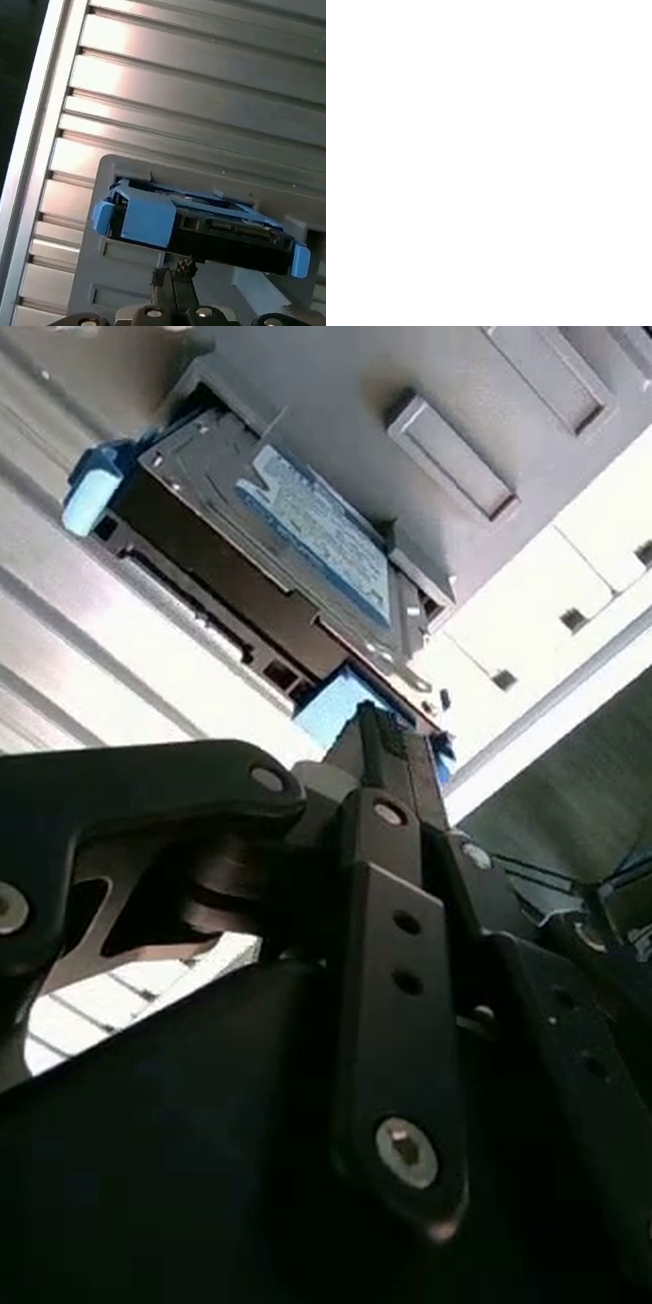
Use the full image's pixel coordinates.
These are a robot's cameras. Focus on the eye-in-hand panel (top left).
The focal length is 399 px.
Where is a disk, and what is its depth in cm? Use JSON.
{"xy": [200, 223], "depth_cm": 21.4}
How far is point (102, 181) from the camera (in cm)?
35.7
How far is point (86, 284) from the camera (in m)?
0.352
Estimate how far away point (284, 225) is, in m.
0.354
